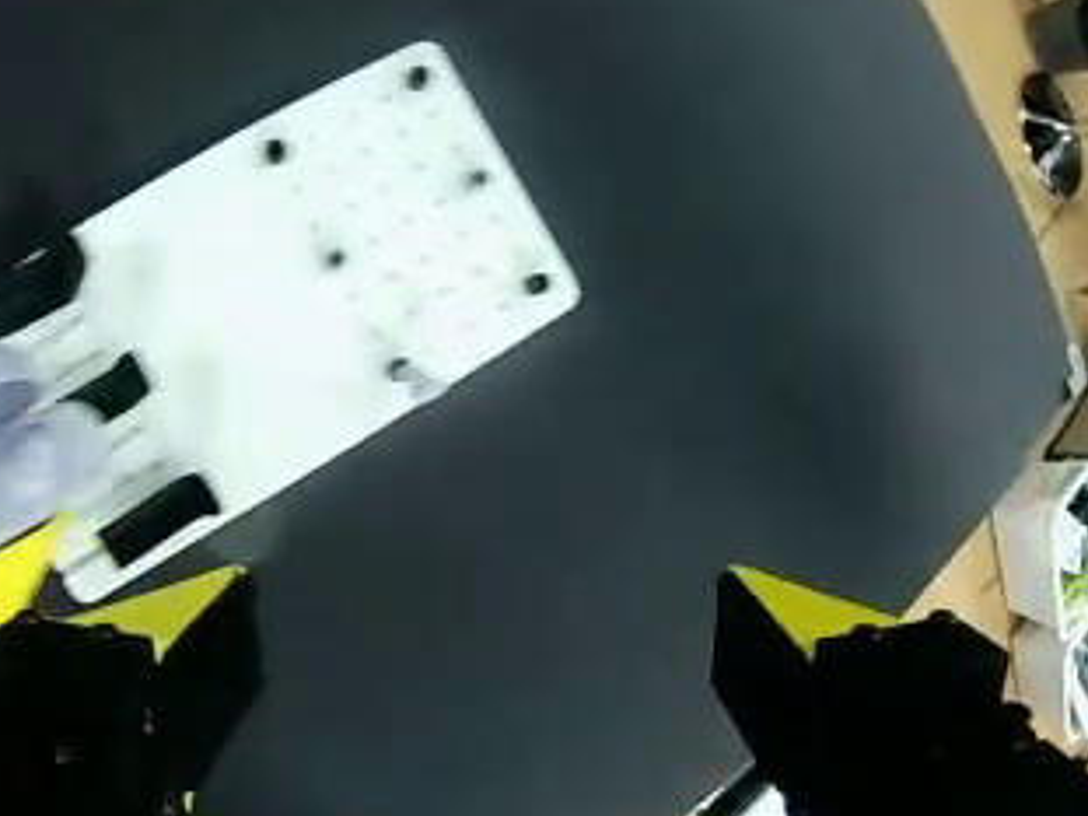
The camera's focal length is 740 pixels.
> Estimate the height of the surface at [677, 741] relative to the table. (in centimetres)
0.0 centimeters
